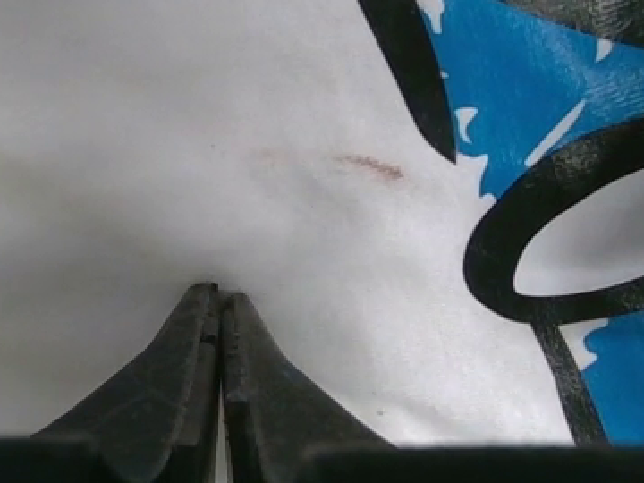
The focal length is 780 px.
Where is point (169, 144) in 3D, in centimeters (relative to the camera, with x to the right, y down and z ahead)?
(-2.6, -1.6, 12.7)

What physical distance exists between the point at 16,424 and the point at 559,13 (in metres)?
0.121

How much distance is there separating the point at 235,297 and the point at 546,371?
5.5 centimetres

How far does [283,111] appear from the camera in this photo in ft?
0.405

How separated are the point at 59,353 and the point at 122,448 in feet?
0.239

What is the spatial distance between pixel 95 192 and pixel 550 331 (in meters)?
0.080

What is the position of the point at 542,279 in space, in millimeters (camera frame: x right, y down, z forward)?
(35, 6, 130)

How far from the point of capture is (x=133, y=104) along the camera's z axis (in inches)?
4.88

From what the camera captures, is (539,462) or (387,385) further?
(387,385)

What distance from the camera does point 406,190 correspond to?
12.7 cm

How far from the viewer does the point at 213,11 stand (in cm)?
11.7

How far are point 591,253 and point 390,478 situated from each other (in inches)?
3.97

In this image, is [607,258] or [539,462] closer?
[539,462]

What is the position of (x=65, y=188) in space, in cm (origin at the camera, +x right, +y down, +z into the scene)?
(-4.4, -0.9, 12.8)

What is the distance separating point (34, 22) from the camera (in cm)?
11.8

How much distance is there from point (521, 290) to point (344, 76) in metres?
0.046

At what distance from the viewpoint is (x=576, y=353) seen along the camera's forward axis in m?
0.135

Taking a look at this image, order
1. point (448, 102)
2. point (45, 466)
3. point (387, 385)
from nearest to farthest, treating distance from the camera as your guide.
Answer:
point (45, 466)
point (448, 102)
point (387, 385)

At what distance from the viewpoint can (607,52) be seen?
4.52 inches

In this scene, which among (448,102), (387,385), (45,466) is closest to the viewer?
(45,466)

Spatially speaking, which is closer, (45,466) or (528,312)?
(45,466)

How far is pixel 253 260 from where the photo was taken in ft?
0.446

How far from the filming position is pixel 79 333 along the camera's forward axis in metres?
0.141
